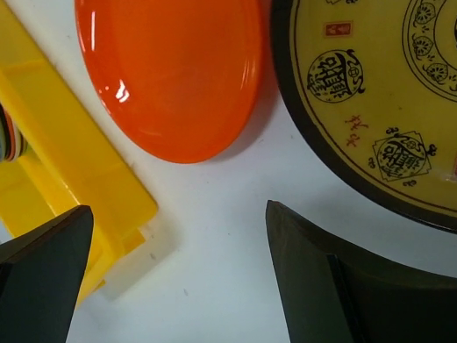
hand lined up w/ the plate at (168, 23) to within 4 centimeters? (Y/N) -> Y
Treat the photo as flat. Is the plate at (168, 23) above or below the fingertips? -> above
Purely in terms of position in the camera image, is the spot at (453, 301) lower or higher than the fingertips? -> lower
